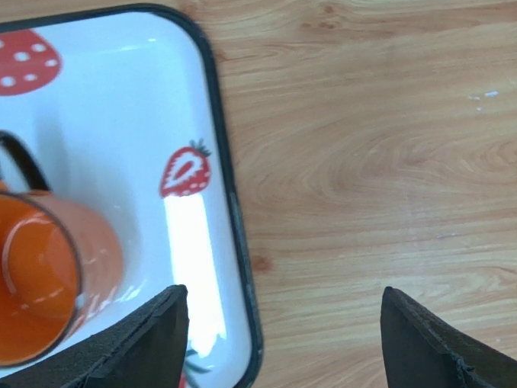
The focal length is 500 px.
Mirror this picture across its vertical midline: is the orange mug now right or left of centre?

right

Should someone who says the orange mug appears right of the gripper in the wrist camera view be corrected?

yes

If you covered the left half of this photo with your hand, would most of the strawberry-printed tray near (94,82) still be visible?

no

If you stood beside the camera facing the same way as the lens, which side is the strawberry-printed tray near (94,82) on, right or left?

left

